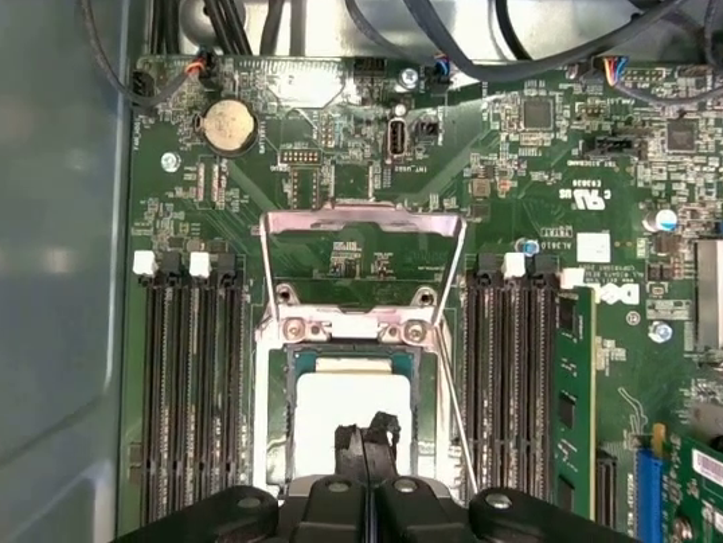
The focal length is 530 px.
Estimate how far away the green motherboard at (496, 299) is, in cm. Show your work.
Real span: about 22.7 cm
Endpoints: (126, 293), (697, 303)
Span in pixels = sqrt((697 - 126)^2 + (303 - 293)^2) = 571 px
Depth = focal length * real span / span in pixels = 530 * 22.7 / 571 = 21.1 cm
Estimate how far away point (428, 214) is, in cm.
20.7
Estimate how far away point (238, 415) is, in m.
0.207
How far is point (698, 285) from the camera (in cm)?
20.9
